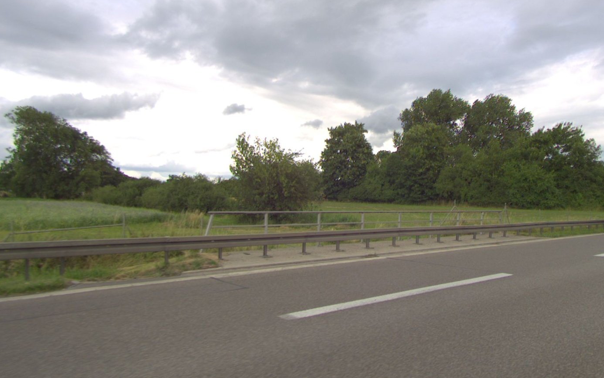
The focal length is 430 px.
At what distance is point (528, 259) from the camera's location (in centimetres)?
1173

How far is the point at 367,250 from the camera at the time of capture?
526 inches

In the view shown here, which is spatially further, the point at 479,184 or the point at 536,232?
the point at 479,184

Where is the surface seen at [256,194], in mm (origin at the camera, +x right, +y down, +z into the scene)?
(-4172, 454, 40385)

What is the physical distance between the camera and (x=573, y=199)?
67556 mm

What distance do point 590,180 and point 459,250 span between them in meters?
68.7

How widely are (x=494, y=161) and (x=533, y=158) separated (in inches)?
242

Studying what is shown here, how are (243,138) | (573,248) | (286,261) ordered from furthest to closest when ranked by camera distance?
(243,138) > (573,248) > (286,261)

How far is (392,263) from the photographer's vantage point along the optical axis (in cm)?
1094

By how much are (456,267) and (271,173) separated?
28704mm

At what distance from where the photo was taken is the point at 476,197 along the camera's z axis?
7710cm

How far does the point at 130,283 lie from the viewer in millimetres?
8276

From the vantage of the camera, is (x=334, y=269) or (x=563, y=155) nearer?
(x=334, y=269)

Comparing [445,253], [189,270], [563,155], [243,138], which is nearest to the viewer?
[189,270]

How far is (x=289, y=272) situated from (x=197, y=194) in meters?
48.0

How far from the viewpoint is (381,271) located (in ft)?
31.2

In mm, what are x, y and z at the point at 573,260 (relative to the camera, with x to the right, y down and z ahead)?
(7452, 1902, 11541)

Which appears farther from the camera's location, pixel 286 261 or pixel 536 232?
pixel 536 232

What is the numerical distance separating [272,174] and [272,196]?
3.13 m

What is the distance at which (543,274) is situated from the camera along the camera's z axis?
30.3ft

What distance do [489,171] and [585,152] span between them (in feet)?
49.0

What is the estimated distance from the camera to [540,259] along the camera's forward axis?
467 inches

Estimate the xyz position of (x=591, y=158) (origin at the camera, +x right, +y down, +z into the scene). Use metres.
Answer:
(47.40, -4.84, 69.29)
